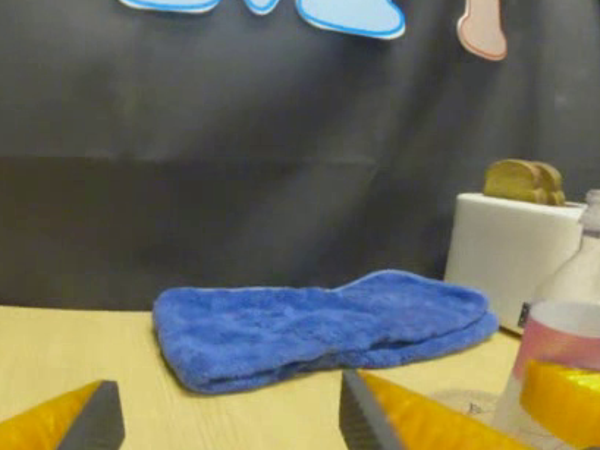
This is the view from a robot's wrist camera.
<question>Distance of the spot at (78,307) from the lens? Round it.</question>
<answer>About 0.49 m.</answer>
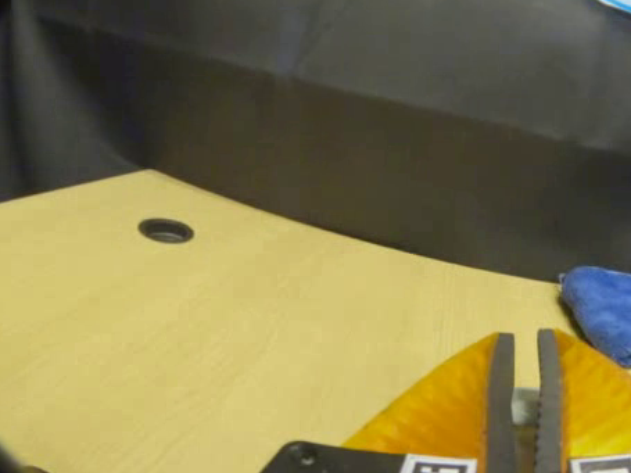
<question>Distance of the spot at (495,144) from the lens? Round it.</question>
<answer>About 0.46 m.</answer>
